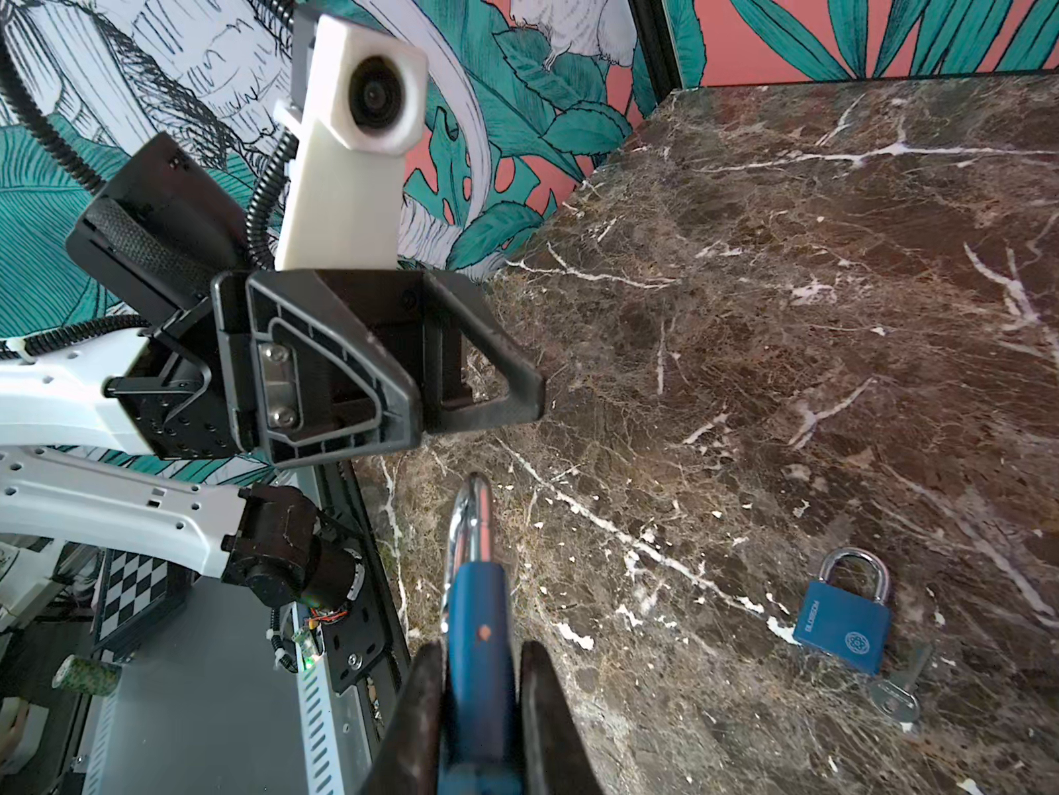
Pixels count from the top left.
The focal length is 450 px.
Q1. What would a ruler say the blue padlock is, lengthwise in mm?
A1. Around 60 millimetres

Q2. how far apart the blue padlock seen at [844, 625] and the key seen at [893, 697]
Use mm.
A2. Around 35 millimetres

Q3. How far does the camera sit from the silver shackle seen at [840, 553] in mm?
A3. Around 268 millimetres

